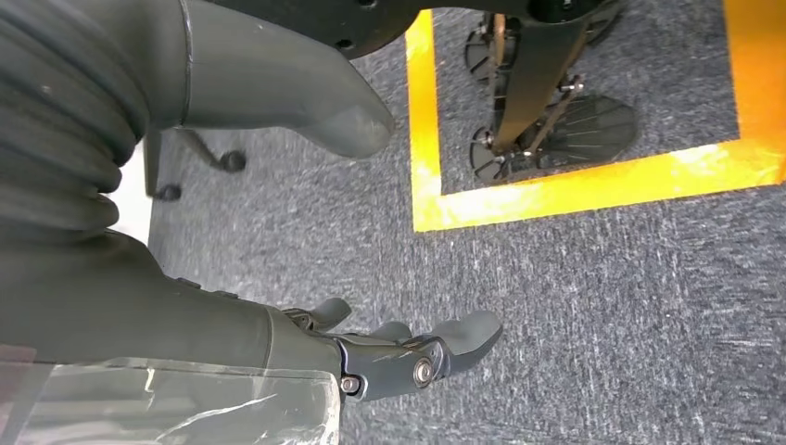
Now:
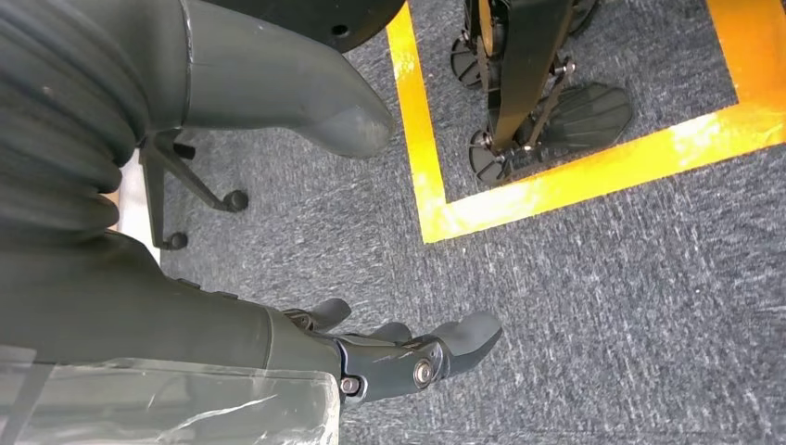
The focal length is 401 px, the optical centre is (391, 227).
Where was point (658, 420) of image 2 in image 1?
[610, 430]
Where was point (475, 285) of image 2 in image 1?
[457, 278]
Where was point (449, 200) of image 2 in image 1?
[444, 192]
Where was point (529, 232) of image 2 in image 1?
[517, 235]
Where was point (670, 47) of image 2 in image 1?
[683, 72]
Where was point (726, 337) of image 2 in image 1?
[686, 363]
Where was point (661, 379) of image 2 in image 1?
[619, 393]
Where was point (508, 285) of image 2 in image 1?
[490, 283]
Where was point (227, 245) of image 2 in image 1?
[220, 204]
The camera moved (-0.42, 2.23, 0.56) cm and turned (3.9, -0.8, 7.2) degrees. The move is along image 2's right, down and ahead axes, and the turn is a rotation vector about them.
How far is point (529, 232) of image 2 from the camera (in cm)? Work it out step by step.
Match in image 1: (517, 235)
Lens distortion: small
Corrected for the turn = (517, 235) rotated by (-3.9, 0.8, -7.2) degrees = (525, 246)
Disparity in y = 246 − 232 = 14 px
Pixels from centre = 246 − 227 = 19 px
Depth = (focal length × move down − pixels from centre × move ahead) ÷ disparity = (401 × 2.23 − 19 × 0.56) ÷ 14 = (894.23 − 10.64) ÷ 14 = 883.59 ÷ 14 = 63.1 cm
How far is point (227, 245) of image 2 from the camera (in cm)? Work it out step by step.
Match in image 1: (220, 204)
Lens distortion: small
Corrected for the turn = (220, 204) rotated by (-3.9, 0.8, -7.2) degrees = (227, 252)
Disparity in y = 252 − 245 = 7 px, too small to triangulate
Estimated depth ≈ 116.8 cm
